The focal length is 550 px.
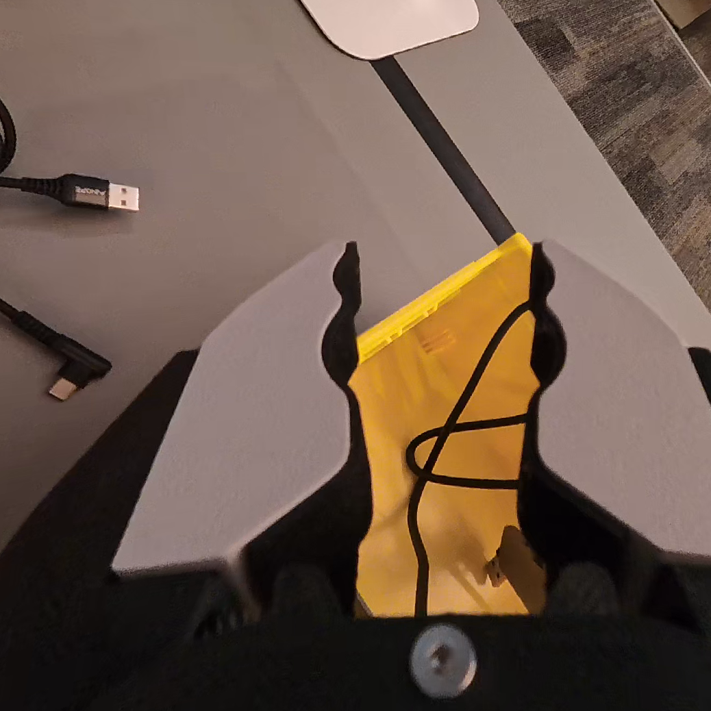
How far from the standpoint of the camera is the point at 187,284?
0.938ft

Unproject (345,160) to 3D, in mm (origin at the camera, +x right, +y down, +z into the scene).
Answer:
(-4, -125, 338)

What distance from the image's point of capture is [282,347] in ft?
0.32

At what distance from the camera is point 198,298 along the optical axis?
287 mm

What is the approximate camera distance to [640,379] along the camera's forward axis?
0.268 ft

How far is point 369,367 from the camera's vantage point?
311mm

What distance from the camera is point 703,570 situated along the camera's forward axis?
6.0 centimetres

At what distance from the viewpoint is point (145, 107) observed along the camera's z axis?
0.30 metres

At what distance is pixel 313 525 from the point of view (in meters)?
0.07

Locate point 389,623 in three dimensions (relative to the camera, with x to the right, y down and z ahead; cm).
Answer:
(0.4, 2.5, 5.7)

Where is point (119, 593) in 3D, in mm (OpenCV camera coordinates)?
(-24, 24, 69)

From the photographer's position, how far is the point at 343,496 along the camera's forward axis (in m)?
0.08
